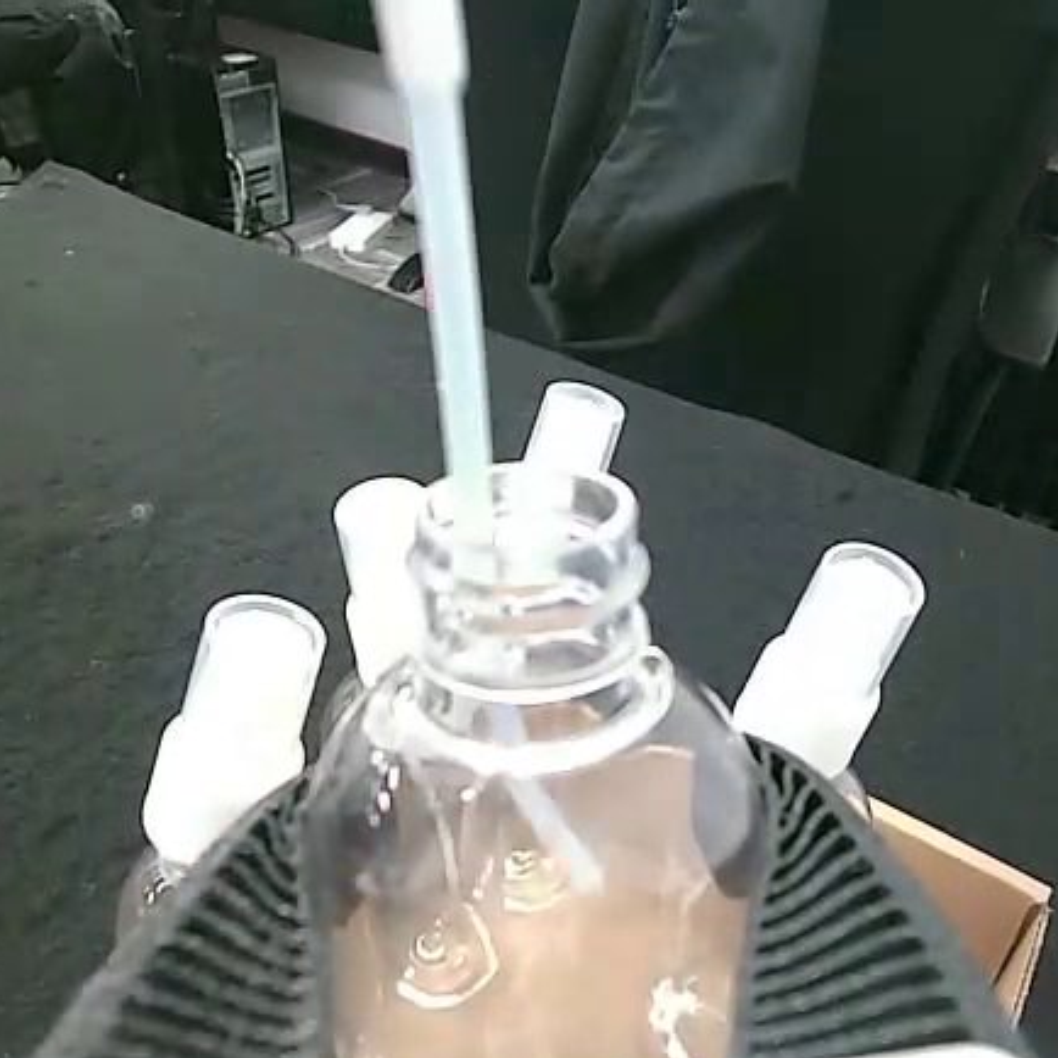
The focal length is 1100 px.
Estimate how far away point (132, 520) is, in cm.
39.6
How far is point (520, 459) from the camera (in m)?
0.45
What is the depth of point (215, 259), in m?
0.55
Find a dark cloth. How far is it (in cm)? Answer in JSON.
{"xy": [130, 415], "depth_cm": 44.5}
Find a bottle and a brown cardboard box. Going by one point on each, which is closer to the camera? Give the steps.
Bottle: at (537, 815), depth ≈ 10.4 cm
Brown cardboard box: at (995, 908), depth ≈ 25.4 cm
Depths: 10.4 < 25.4
Closer: bottle
